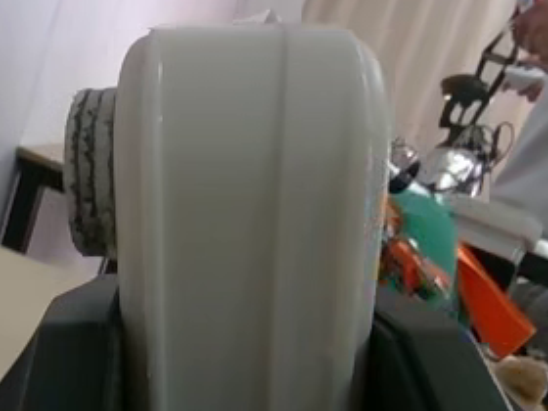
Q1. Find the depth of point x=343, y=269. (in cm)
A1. about 7.6 cm

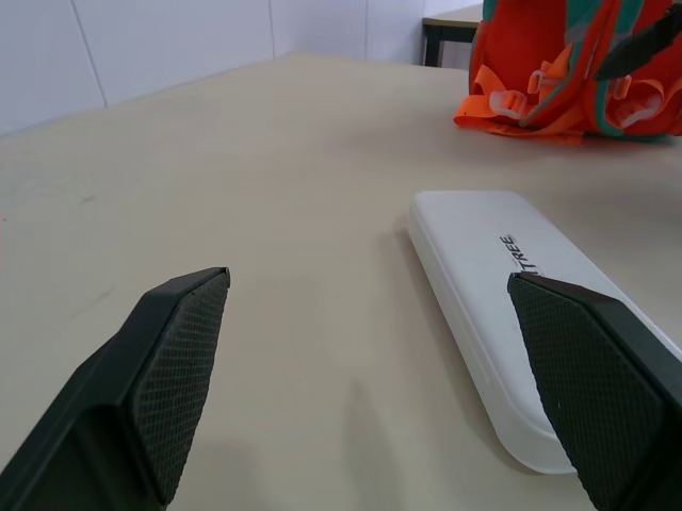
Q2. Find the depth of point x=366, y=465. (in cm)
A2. about 15.2 cm

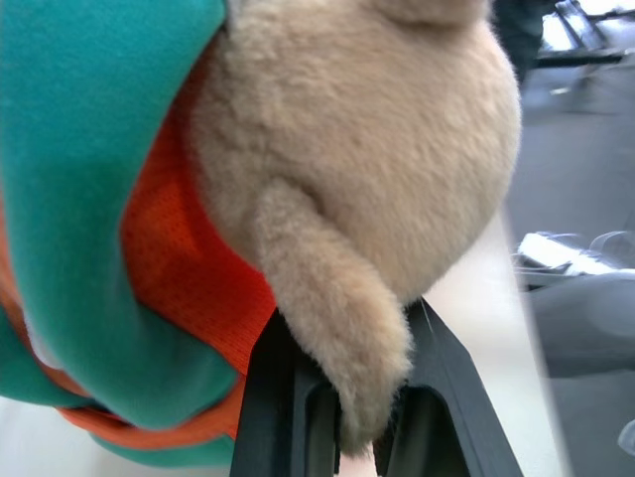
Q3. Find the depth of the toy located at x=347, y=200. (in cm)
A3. about 6.4 cm

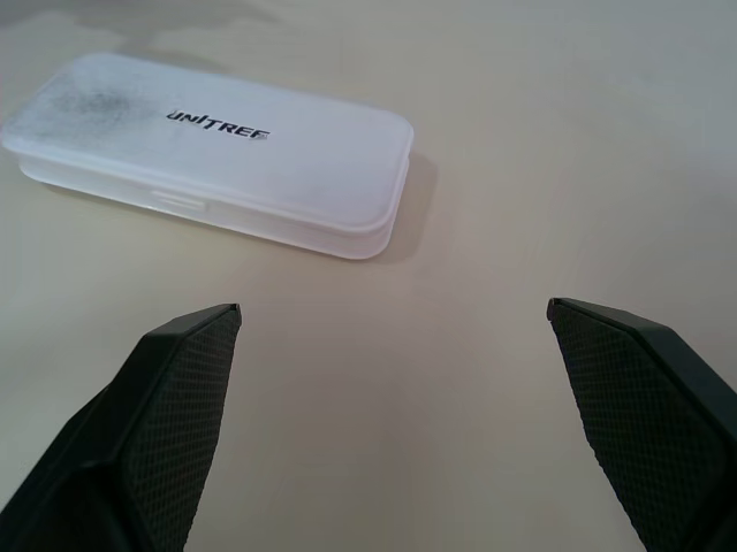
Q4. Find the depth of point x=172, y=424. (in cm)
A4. about 6.6 cm

